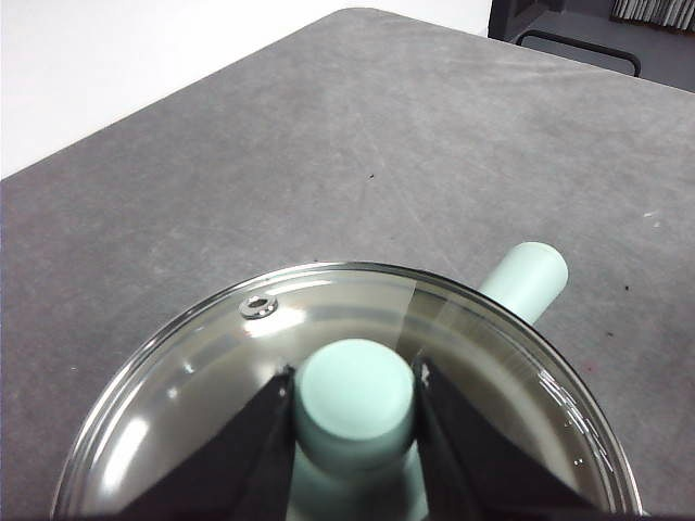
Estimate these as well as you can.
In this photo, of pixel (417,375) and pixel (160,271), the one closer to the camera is pixel (417,375).
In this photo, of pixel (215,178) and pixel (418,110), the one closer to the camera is pixel (215,178).
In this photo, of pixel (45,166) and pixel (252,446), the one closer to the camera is pixel (252,446).
